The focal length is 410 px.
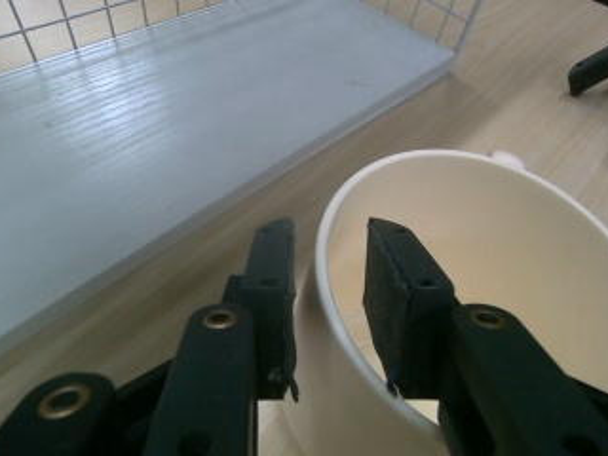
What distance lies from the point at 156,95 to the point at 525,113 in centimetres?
25.5

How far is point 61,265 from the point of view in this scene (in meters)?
0.165

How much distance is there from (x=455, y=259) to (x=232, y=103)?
15.6cm

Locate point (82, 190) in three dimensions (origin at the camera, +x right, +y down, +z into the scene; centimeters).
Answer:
(-10.4, -1.7, 18.9)

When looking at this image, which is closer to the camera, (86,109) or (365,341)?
(365,341)

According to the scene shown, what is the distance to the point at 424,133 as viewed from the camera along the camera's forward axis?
10.69 inches

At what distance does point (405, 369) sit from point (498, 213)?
0.071 m

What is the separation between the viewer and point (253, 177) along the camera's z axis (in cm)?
21.0

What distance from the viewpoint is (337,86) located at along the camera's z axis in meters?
0.266

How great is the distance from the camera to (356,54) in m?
0.292

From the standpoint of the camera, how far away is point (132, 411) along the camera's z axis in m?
0.065

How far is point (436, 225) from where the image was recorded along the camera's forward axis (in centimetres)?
14.7

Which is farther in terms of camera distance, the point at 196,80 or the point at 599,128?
the point at 599,128

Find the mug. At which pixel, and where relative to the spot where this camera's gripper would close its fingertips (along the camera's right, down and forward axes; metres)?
[496,285], offset (0.062, 0.013, 0.035)

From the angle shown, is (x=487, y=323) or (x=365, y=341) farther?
(x=365, y=341)

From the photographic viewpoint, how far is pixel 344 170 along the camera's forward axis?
0.791 ft

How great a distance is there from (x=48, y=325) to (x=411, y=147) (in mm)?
217

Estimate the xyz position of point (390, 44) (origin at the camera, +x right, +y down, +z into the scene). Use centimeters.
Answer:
(6.4, -13.5, 30.6)
